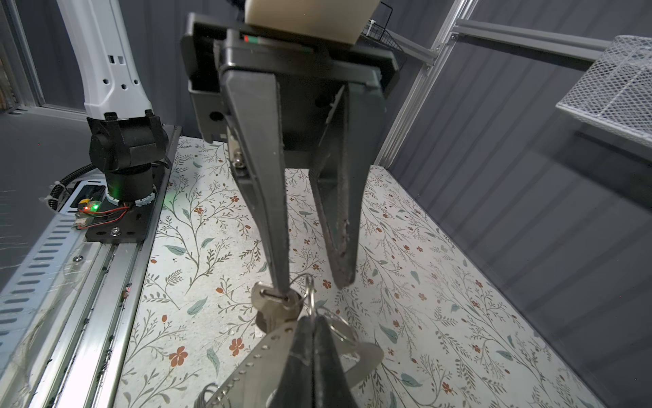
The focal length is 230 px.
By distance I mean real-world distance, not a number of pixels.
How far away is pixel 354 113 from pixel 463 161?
28.05 inches

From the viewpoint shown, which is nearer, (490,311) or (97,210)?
(97,210)

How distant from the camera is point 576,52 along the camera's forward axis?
45.6cm

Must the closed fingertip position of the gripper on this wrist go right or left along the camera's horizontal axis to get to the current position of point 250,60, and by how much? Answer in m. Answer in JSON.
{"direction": "left", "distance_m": 0.024}

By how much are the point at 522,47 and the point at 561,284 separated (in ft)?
1.70

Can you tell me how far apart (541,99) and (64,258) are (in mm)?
918

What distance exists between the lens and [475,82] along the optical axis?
0.65 m

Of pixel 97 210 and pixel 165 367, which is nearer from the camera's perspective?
pixel 165 367

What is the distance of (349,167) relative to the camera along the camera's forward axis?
100 mm

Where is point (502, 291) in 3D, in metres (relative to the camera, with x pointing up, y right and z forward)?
(-0.217, 0.469, 0.568)

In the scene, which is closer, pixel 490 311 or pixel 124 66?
pixel 124 66

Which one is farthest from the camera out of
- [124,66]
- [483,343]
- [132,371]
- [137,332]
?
[483,343]

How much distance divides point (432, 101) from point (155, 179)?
83.7 cm

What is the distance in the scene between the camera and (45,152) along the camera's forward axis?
42.5 centimetres

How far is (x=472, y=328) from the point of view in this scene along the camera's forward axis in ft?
1.41

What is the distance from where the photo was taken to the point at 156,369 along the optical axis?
9.76 inches

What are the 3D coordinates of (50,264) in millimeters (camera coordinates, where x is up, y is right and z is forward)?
(-79, -335, 290)

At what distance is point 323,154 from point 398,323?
365 mm

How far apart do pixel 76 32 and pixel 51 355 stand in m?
0.34

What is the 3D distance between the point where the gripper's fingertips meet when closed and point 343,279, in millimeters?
23

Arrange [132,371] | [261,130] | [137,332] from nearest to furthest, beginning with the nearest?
[261,130]
[132,371]
[137,332]

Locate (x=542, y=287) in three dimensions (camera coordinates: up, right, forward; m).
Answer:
(-0.182, 0.503, 0.502)

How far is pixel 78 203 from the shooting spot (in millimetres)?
371

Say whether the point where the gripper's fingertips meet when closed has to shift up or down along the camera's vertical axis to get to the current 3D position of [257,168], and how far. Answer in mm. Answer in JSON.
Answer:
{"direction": "up", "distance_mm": 61}

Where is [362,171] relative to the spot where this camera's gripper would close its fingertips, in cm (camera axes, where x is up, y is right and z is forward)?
(6.2, 2.3, 0.8)

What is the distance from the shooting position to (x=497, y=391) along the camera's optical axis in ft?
1.15

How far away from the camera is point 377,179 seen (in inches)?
31.88
